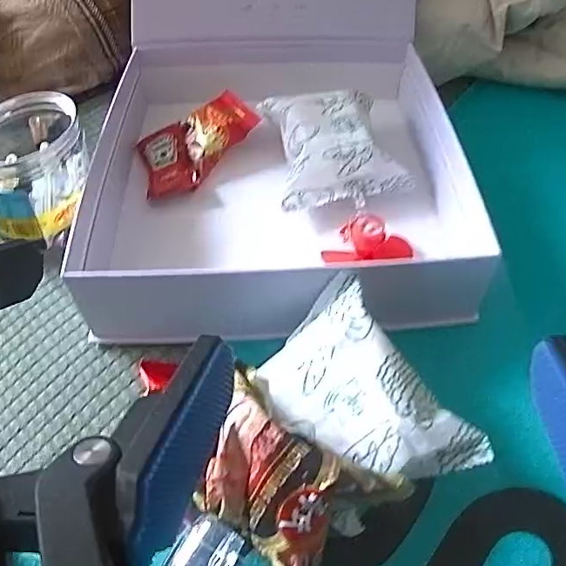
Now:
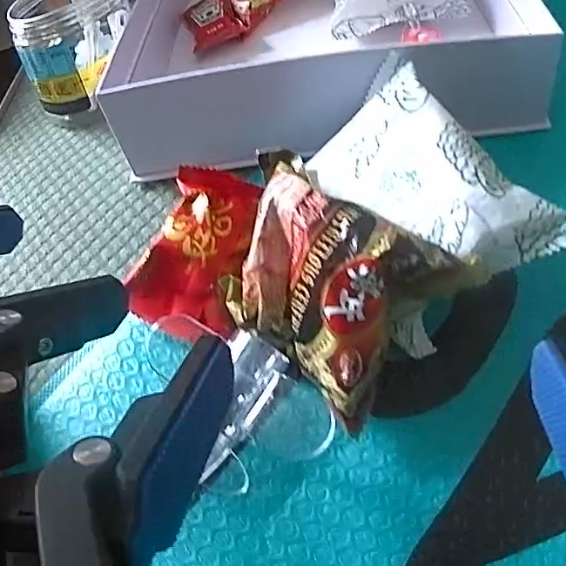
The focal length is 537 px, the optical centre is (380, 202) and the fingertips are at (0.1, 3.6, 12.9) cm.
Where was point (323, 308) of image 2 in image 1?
[278, 520]
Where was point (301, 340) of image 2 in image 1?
[257, 534]
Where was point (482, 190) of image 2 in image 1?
[413, 421]
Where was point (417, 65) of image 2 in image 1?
[363, 284]
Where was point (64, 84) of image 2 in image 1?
[22, 226]
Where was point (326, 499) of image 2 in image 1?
out of view
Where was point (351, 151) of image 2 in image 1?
[300, 369]
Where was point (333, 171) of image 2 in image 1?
[282, 385]
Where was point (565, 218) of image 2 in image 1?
[481, 439]
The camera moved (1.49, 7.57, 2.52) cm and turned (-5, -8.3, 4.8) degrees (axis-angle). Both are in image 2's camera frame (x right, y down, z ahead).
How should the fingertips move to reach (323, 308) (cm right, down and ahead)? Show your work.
Match in image 1: (278, 520)
Lens distortion: too large to triangulate
Estimated depth ≈ 16.8 cm
Right of the camera = (x − centre x) × depth / focal length = (323 − 380) × 16.8 / 537 = -1.8 cm
Down from the camera = (y − centre y) × depth / focal length = (308 − 202) × 16.8 / 537 = 3.3 cm
Offset = (right, down, depth) − fingertips = (-1.8, 3.3, 16.8) − (0.1, 3.6, 12.9) = (-1.9, -0.3, 3.9) cm
Would closing now pinch that exact spot? no
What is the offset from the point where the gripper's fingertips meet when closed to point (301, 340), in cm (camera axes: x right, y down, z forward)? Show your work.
Match in image 1: (257, 534)
Lens distortion: too large to triangulate
Estimated depth ≈ 17.8 cm
Right of the camera = (x − centre x) × depth / focal length = (301 − 380) × 17.8 / 537 = -2.6 cm
Down from the camera = (y − centre y) × depth / focal length = (340 − 202) × 17.8 / 537 = 4.6 cm
Offset = (right, down, depth) − fingertips = (-2.6, 4.6, 17.8) − (0.1, 3.6, 12.9) = (-2.7, 1.0, 4.9) cm
Would closing now pinch that exact spot? no
